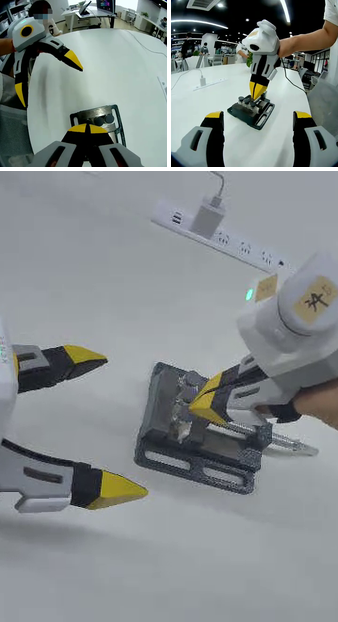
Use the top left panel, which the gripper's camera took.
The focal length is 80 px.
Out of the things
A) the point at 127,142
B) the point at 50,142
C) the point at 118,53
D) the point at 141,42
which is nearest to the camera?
the point at 127,142

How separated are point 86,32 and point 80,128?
492mm

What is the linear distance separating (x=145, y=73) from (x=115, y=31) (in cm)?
34.9

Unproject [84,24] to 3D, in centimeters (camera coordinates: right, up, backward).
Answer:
(1.0, 207.0, -205.4)

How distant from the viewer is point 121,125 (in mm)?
166

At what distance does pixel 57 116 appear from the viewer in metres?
0.203

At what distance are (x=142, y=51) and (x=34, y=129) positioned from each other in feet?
2.003

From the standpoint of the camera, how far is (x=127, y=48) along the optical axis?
1.008 feet

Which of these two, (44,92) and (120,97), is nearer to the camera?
(120,97)

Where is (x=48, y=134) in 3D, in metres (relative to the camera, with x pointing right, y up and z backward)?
(-0.112, -0.156, -0.179)

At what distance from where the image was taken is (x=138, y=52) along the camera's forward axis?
29.1cm

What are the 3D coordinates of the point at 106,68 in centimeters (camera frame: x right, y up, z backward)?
(8.1, 5.4, -26.0)

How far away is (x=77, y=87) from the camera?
0.239 m

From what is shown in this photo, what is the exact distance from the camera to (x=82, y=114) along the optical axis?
0.160 meters

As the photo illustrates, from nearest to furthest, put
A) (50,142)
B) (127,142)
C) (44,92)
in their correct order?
(127,142)
(50,142)
(44,92)

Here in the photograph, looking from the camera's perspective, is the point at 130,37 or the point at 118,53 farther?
the point at 130,37

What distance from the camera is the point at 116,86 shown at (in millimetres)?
225

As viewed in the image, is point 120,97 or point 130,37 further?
point 130,37

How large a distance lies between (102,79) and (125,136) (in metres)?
0.194

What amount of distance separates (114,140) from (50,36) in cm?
31.5

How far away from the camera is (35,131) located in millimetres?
183

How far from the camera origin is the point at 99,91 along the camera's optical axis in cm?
22.5

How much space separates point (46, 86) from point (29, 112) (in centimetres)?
12.3
